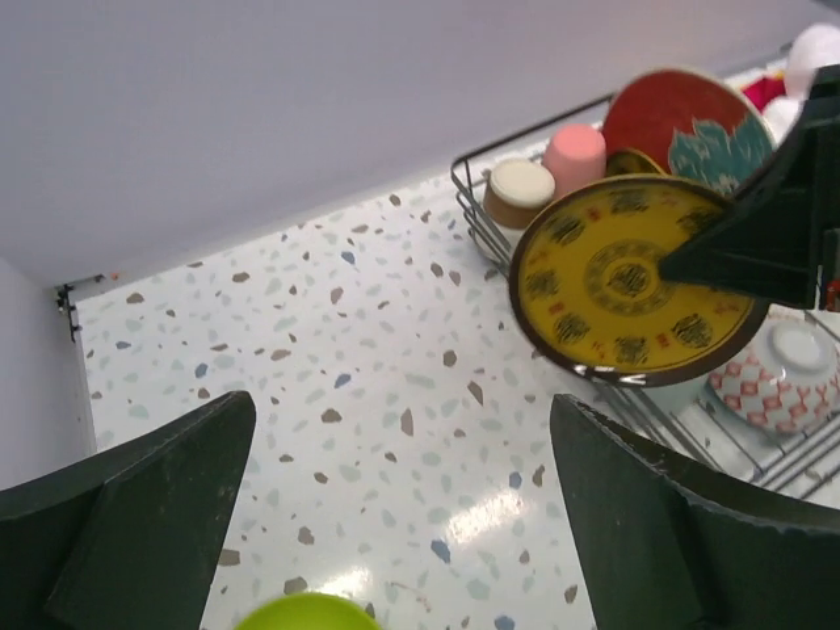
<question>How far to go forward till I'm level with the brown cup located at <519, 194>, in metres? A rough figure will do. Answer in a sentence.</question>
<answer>The along-axis distance from the fingertips to the brown cup located at <519, 194> works out to 0.34 m.</answer>
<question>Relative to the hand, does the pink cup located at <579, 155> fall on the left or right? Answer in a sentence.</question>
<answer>The lateral correction needed for the pink cup located at <579, 155> is to the right.</answer>
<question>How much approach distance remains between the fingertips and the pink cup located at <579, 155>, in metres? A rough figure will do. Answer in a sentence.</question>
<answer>The fingertips would come level with the pink cup located at <579, 155> after a forward move of 0.37 m.</answer>
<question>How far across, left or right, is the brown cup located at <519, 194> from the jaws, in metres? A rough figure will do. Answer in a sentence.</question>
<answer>Taken left-right from the claw, the brown cup located at <519, 194> is located 0.10 m to the right.</answer>
